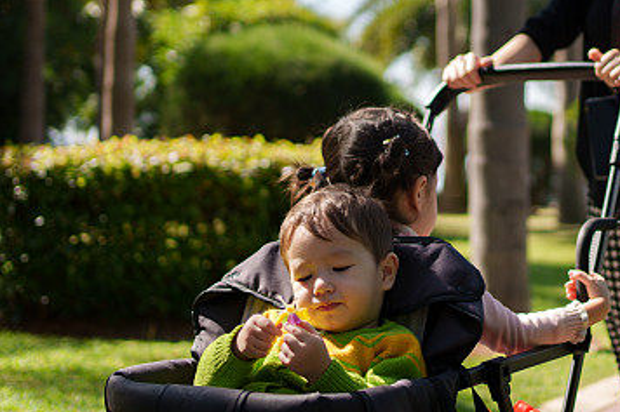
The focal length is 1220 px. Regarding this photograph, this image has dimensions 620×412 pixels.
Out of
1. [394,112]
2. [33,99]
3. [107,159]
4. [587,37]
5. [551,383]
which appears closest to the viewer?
[394,112]

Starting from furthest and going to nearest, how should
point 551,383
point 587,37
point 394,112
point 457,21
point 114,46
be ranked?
point 457,21 → point 114,46 → point 551,383 → point 587,37 → point 394,112

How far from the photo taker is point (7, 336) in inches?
303

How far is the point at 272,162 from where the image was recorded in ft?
26.0

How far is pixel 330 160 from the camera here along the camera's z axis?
2.85m

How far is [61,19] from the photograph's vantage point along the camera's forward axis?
25114 millimetres

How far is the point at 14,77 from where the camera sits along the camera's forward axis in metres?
23.2

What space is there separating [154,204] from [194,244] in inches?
14.1

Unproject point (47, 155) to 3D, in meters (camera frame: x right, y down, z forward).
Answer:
(-1.67, -0.33, 8.01)

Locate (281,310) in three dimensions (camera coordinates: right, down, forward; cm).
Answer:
(-6, 21, 251)

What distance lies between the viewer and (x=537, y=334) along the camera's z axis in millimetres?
2635

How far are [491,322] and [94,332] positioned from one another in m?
5.62

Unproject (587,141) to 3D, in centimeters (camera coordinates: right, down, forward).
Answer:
(79, -18, 341)

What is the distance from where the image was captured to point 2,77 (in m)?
23.2

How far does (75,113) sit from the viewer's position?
26823 mm

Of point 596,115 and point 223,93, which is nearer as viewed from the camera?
point 596,115

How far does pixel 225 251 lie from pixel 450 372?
5.71 m

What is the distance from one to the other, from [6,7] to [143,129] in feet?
11.8

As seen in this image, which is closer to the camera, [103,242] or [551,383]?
[551,383]

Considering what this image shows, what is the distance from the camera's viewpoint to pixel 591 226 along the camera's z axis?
2.80 meters

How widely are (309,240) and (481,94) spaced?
4.17 meters

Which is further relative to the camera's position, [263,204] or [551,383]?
[263,204]

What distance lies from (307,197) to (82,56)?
77.9 ft
